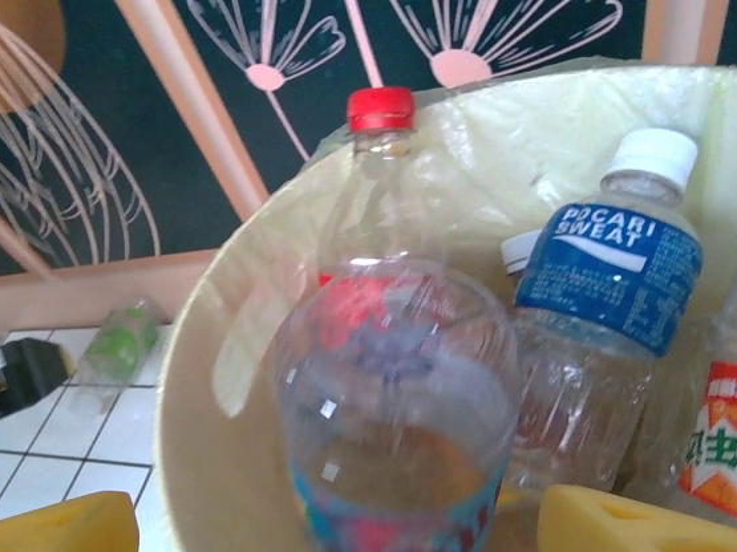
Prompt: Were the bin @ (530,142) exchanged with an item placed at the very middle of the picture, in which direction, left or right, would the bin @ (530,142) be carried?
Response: left

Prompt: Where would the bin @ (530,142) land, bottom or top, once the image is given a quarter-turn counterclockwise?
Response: top

